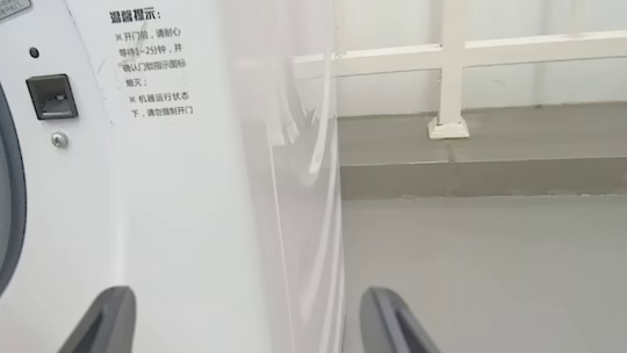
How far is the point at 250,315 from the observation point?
28.8cm

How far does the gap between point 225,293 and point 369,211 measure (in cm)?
81.1

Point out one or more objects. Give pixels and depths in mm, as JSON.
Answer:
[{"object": "white railing", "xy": [533, 40], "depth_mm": 1121}]

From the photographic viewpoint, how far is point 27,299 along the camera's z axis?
0.33 metres

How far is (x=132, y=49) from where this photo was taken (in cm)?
23.6

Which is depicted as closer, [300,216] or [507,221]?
[300,216]

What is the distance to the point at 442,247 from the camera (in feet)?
3.15

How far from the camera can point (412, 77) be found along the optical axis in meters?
1.21

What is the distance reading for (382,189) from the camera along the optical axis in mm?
1115

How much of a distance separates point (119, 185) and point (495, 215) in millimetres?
870

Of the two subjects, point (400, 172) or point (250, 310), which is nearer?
point (250, 310)

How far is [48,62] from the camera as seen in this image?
0.857 ft

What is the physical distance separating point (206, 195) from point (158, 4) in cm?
8.4

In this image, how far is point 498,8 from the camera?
1.14 m

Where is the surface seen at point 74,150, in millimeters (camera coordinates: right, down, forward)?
(-120, -14, 278)

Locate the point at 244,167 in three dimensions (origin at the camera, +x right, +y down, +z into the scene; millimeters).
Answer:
(-32, -4, 259)

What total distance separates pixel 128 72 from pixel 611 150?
3.338ft

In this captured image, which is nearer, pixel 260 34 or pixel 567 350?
pixel 260 34
